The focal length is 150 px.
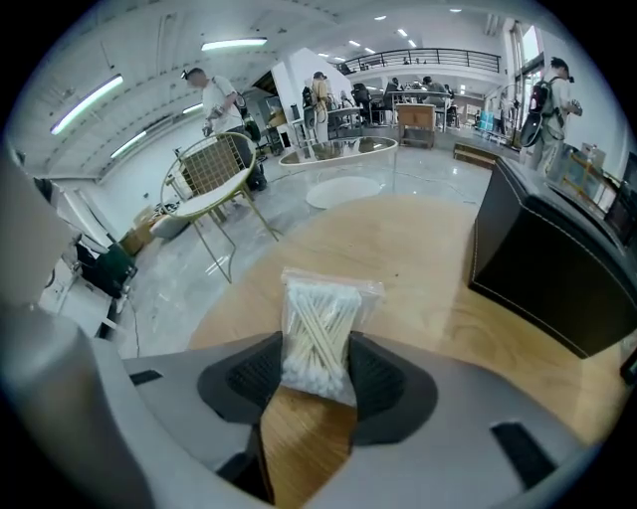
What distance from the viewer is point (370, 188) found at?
0.761 meters

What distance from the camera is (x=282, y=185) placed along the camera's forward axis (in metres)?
1.796

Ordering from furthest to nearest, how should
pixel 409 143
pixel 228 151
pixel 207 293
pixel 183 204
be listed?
1. pixel 409 143
2. pixel 228 151
3. pixel 207 293
4. pixel 183 204

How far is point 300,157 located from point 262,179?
1330mm

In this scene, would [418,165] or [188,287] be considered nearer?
[188,287]

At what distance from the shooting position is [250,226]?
1.258 metres

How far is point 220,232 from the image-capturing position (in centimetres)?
133.7

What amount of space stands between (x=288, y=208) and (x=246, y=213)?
527 millimetres

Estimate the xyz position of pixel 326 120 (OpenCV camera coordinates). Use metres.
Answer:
(0.167, -2.684, 2.337)

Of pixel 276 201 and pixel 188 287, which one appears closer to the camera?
pixel 188 287

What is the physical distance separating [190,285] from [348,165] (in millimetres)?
1278

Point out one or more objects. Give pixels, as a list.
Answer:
- wooden table [427, 258]
- clear bag [320, 323]
- black box [556, 262]

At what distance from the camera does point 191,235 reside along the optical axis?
5.016 feet

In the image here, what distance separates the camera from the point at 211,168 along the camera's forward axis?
1.120 meters

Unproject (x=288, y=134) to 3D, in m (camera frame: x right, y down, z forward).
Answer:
(-0.805, -3.253, 3.282)

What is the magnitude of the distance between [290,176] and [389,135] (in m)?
2.318

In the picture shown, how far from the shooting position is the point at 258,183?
1.886 meters

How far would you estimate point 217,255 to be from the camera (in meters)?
1.073
